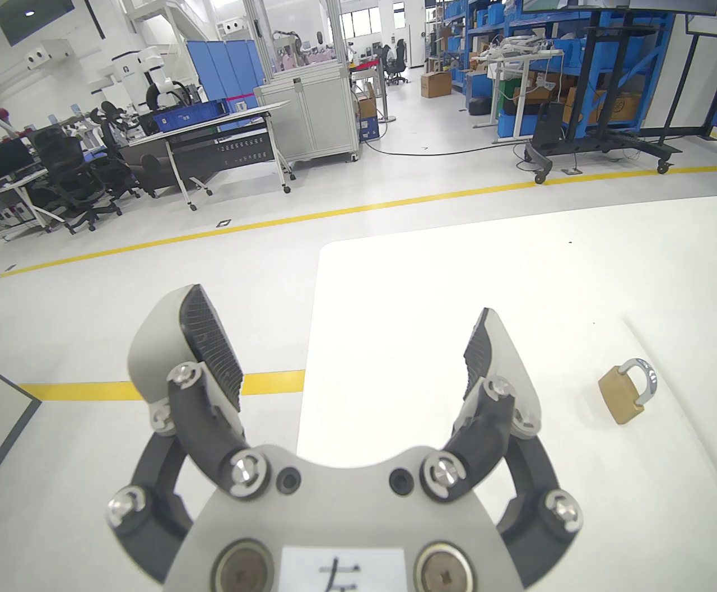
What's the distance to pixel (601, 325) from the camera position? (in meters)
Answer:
0.30 meters or so.
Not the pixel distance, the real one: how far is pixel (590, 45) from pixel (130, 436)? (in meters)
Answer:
Best guess: 3.44 meters.
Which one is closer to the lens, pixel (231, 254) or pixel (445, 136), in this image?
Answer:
Pixel (231, 254), I think.
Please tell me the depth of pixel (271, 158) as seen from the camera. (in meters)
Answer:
I'd say 2.65 meters.
